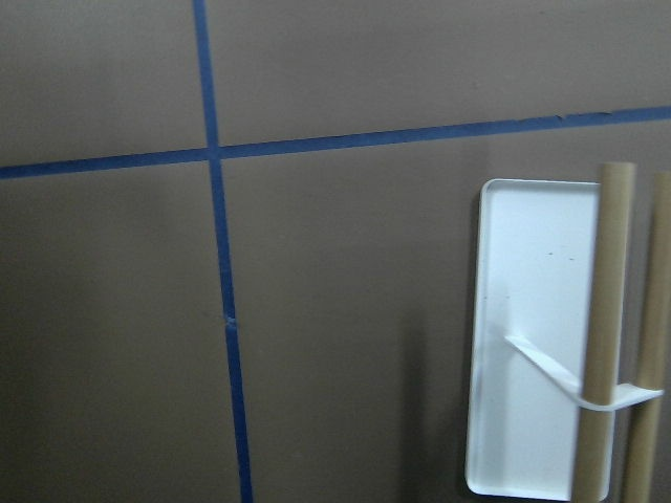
Say the depth of the spot at (429, 201). Report lengths in centimetres. Leave out the unit. -> 37.5
Say the depth of the spot at (207, 108). Report lengths in centimetres. Leave out the unit. -> 38.1
Say the depth of the spot at (535, 351). Report lengths in centimetres. Leave out the unit. -> 37.1
Say the depth of the spot at (372, 287). Report lengths in centimetres. Leave out the unit. -> 38.0
Say the depth of the spot at (485, 422). Report lengths in centimetres. Leave out the unit. -> 37.9
